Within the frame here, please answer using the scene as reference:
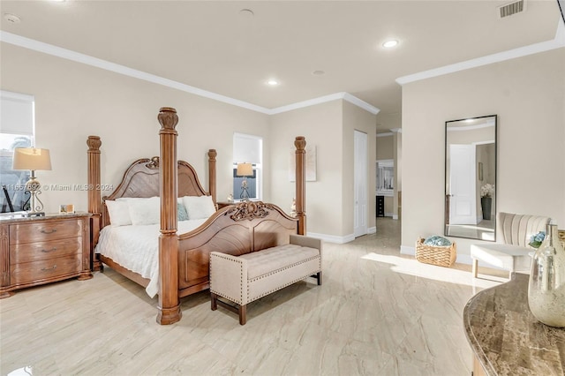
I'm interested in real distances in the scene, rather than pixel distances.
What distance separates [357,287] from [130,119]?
13.6ft

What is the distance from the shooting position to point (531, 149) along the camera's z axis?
3709 mm

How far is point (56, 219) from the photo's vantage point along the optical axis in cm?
336

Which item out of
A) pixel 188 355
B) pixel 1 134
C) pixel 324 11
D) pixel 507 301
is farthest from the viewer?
pixel 1 134

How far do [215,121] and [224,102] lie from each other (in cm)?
48

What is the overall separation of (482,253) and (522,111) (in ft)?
6.66

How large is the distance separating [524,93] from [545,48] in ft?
1.86

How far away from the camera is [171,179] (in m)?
2.53

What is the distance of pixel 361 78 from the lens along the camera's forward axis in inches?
188

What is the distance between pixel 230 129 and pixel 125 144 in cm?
216

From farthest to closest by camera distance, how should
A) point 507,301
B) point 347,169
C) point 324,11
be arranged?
point 347,169, point 324,11, point 507,301

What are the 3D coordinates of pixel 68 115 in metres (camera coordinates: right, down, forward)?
(-2.91, -0.99, 3.82)

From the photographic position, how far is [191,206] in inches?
180

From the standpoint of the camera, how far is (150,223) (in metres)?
3.94

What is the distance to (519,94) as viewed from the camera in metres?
3.79

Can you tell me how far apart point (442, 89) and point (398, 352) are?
13.1ft

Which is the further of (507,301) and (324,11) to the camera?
(324,11)

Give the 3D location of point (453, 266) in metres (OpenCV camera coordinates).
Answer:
(2.52, 1.15, 4.15)

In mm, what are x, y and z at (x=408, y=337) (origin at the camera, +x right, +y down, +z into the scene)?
(1014, 1206, 2266)

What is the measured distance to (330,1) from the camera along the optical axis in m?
2.76

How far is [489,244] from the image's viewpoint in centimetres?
371

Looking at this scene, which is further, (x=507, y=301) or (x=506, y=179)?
(x=506, y=179)

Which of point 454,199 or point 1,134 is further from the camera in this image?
point 454,199
